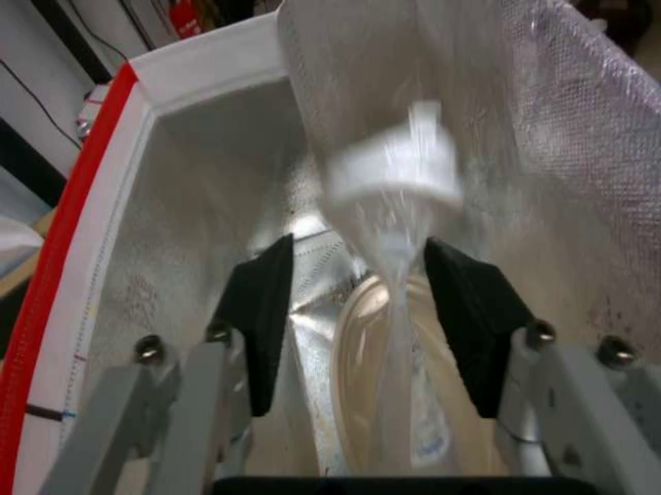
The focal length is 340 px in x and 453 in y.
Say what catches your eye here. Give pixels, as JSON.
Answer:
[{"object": "white-lidded paper cup", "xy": [396, 179]}]

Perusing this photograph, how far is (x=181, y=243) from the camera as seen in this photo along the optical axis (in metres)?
0.251

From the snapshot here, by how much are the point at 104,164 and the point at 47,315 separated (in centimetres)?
7.3

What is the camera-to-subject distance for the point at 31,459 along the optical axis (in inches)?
5.55

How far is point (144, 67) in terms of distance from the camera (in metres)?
0.225

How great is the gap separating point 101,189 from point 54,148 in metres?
0.843

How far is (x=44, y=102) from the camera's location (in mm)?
811

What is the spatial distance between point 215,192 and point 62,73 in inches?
37.42

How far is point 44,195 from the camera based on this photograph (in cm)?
65.7

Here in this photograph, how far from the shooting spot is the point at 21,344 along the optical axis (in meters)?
0.148

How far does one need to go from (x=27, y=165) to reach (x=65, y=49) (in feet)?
1.551

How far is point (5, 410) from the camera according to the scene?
0.140 m

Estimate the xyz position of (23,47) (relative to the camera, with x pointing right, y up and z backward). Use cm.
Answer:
(-75.5, 36.0, -80.2)

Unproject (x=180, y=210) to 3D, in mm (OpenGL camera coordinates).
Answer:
(-116, 19, -251)

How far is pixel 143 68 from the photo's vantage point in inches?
8.85
